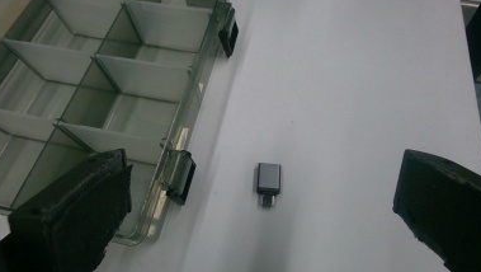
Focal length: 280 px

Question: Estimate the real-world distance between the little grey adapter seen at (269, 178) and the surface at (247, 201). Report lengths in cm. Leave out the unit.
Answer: 2.0

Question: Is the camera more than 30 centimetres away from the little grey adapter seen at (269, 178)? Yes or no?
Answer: No.

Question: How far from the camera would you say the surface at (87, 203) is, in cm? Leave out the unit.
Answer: 6.4

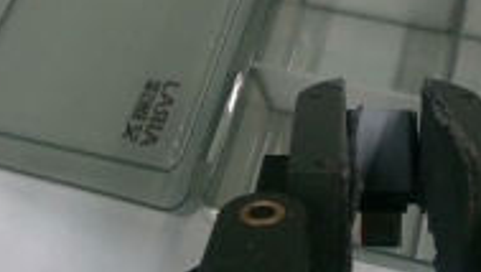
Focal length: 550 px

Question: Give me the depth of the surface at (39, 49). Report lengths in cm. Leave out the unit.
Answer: 24.8

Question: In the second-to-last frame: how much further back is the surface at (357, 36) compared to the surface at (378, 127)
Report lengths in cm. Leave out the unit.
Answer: 3.6

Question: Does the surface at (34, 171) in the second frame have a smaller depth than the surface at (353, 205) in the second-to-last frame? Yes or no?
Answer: No.

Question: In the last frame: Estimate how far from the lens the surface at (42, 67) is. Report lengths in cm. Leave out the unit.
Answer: 24.4

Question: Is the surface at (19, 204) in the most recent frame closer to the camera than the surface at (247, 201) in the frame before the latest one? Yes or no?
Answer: No.

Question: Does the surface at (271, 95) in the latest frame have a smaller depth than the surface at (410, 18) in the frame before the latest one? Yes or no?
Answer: Yes.

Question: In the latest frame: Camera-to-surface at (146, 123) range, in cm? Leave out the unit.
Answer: 21.2

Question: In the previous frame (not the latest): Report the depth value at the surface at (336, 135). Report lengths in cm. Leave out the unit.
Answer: 19.4

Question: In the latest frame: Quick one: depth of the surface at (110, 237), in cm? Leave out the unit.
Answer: 22.1

